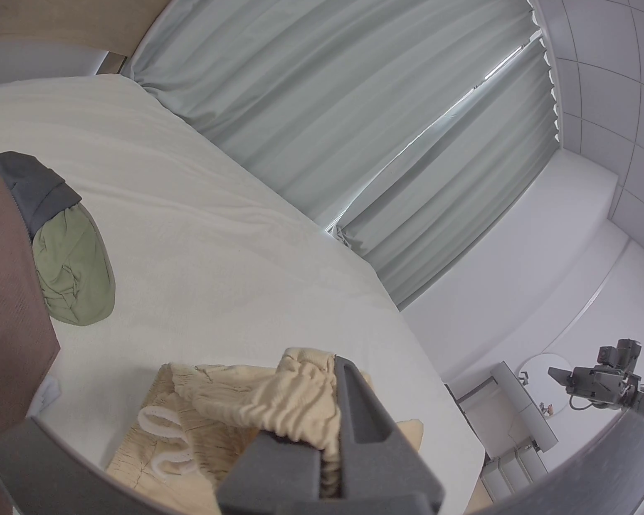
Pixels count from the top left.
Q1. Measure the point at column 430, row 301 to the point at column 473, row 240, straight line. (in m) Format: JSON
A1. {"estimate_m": 0.76}

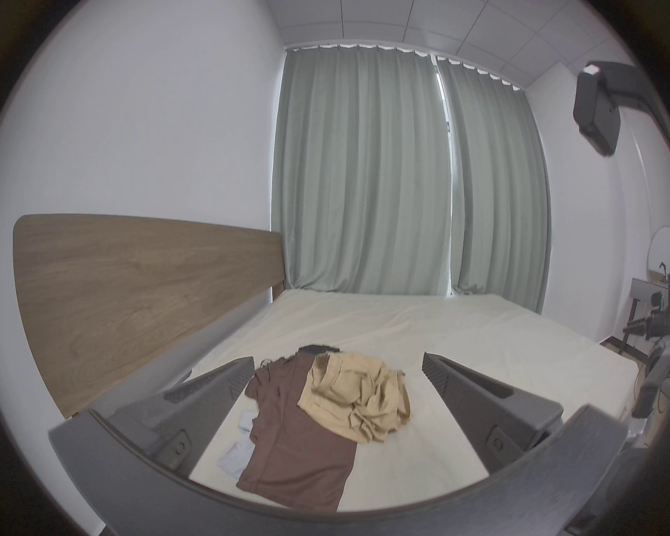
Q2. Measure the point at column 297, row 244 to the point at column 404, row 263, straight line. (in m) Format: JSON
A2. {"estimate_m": 0.89}

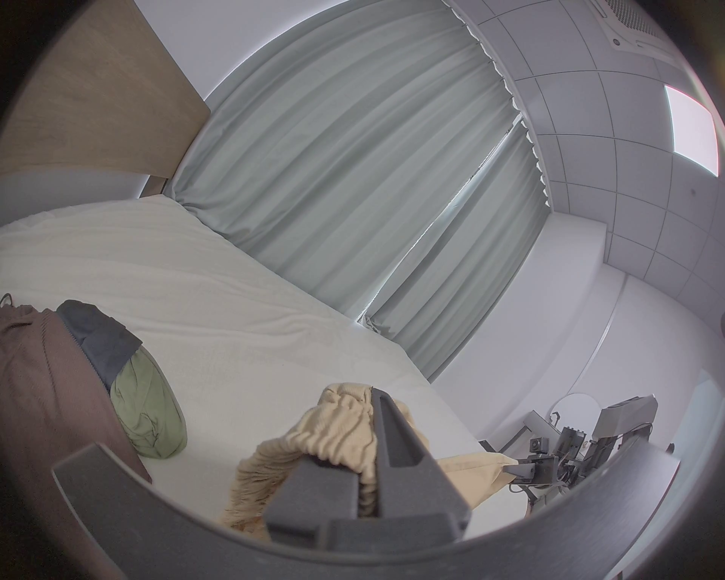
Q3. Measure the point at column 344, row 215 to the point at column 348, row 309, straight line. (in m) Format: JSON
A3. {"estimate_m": 0.63}

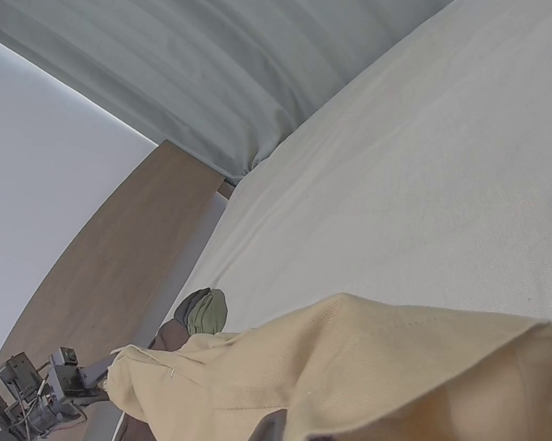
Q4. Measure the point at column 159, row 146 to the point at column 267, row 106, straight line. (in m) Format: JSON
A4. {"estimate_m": 0.61}

